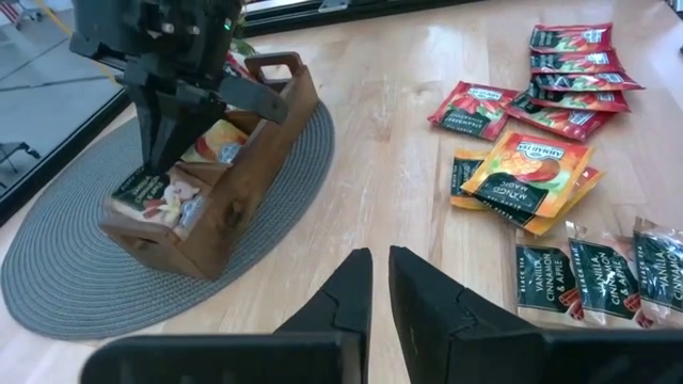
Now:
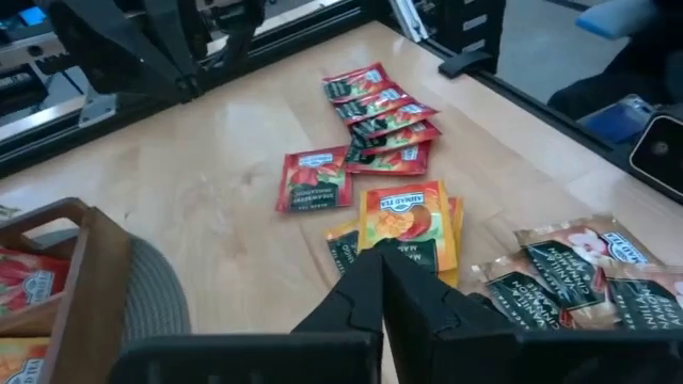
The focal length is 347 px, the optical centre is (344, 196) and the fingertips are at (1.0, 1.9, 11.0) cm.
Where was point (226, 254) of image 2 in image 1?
[375, 137]
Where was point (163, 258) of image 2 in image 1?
[332, 122]
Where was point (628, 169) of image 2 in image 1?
out of view
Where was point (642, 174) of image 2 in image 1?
out of view
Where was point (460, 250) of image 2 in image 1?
[569, 208]
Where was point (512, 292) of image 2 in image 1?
[591, 257]
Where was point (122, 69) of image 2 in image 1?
out of view
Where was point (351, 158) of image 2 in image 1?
[518, 103]
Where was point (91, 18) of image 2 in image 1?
out of view
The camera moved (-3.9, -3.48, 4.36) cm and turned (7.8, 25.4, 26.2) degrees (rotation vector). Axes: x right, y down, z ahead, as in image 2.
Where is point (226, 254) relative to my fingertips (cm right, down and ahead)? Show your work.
In image 1: (375, 137)
Lens distortion: small
Without the rotation = (375, 137) rotated by (-7.8, -25.4, -26.2) degrees = (201, 210)
Shift in y = 210 − 254 = -44 px
Pixels from centre = 210 − 196 = 14 px
Depth = (focal length × move down − pixels from centre × move ahead) ÷ shift = (347 × (-3.48) − 14 × 4.36) ÷ (-44) = (-1207.56 − 61.04) ÷ (-44) = -1268.6 ÷ (-44) = 28.8 cm
Right of the camera = (x − centre x) × depth ÷ focal length = (226 − 344) × 28.8 ÷ 347 = -9.8 cm
Down from the camera = (y − centre y) × depth ÷ focal length = (254 − 196) × 28.8 ÷ 347 = 4.8 cm
From the fingertips = (right, down, depth) − fingertips = (-9.8, 4.8, 28.8) − (1.0, 1.9, 11.0) = (-10.8, 2.9, 17.8) cm
Would closing now pinch that exact spot? no
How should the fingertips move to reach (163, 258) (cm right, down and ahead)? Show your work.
In image 1: (332, 122)
Lens distortion: small
Without the rotation = (332, 122) rotated by (-7.8, -25.4, -26.2) degrees = (146, 215)
Shift in y = 215 − 258 = -43 px
Pixels from centre = 215 − 196 = 19 px
Depth = (focal length × move down − pixels from centre × move ahead) ÷ shift = (347 × (-3.48) − 19 × 4.36) ÷ (-43) = (-1207.56 − 82.84) ÷ (-43) = -1290.4 ÷ (-43) = 30.0 cm
Right of the camera ≈ -15.8 cm
Down from the camera ≈ 5.4 cm
From the fingertips = (right, down, depth) − fingertips = (-15.8, 5.4, 30.0) − (1.0, 1.9, 11.0) = (-16.8, 3.5, 19.0) cm
Would closing now pinch that exact spot? no
